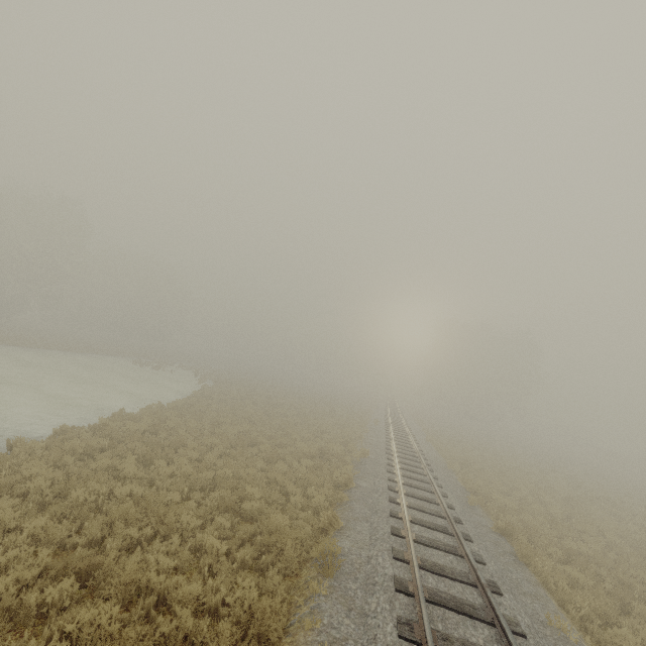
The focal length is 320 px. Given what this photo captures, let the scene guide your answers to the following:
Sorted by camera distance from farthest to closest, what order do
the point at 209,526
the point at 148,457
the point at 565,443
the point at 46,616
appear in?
the point at 565,443
the point at 148,457
the point at 209,526
the point at 46,616

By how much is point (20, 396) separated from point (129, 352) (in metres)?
27.5

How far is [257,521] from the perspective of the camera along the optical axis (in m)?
9.29

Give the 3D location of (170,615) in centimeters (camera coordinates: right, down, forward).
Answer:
(-270, 517, 571)

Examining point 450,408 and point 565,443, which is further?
point 565,443

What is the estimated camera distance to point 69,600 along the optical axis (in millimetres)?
5266

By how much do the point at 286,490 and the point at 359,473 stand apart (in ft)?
14.5

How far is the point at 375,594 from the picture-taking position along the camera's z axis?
21.5 feet

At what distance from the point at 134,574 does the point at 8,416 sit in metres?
13.0

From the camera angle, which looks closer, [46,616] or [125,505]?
[46,616]

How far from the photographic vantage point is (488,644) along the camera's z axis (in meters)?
5.79

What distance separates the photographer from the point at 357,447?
787 inches

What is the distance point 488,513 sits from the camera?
1397 cm

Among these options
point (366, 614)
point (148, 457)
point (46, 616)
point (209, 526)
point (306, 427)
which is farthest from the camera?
point (306, 427)

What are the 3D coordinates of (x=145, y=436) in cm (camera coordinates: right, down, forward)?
(-751, 481, 1369)

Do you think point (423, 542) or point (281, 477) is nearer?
point (423, 542)
